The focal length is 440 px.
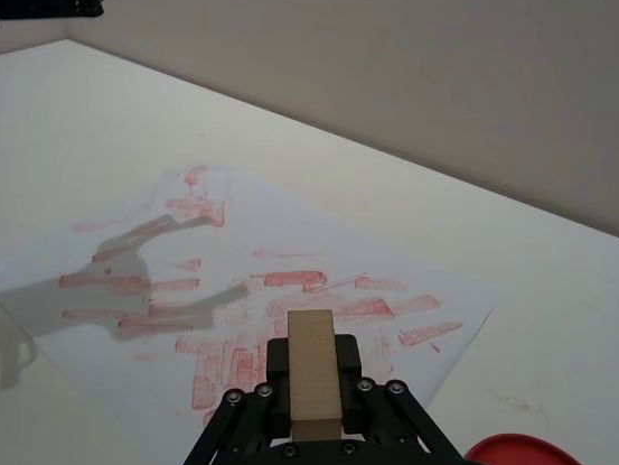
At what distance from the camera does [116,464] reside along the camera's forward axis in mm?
199

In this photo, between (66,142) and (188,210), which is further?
(66,142)

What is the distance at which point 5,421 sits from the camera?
21.5cm

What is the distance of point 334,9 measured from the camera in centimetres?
41.6

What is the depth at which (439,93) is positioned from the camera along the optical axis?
0.389m

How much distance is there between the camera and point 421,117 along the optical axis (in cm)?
40.8

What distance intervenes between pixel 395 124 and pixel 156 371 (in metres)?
0.310

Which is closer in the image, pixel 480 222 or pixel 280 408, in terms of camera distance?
pixel 280 408

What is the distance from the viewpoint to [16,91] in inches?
21.52

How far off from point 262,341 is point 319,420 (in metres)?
0.121

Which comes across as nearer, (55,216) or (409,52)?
(55,216)

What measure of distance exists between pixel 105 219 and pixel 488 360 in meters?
0.293

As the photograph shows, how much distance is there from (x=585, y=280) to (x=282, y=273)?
0.205m

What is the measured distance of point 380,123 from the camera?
437 mm

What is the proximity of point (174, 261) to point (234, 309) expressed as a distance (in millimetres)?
65

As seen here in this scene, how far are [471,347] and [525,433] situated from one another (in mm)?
52

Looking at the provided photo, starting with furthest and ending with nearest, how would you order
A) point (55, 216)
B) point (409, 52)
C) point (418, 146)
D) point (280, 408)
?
point (418, 146)
point (409, 52)
point (55, 216)
point (280, 408)

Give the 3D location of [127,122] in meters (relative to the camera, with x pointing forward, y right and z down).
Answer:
(0.480, -0.201, -0.121)

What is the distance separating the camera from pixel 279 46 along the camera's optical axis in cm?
47.1

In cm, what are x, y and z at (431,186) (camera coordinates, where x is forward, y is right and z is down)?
(38.6, 10.7, -4.0)

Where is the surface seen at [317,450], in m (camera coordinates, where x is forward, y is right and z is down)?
(0.109, 0.002, 0.055)

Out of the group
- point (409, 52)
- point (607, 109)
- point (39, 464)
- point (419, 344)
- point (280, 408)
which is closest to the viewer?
point (280, 408)

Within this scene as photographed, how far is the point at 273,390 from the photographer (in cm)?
14.5
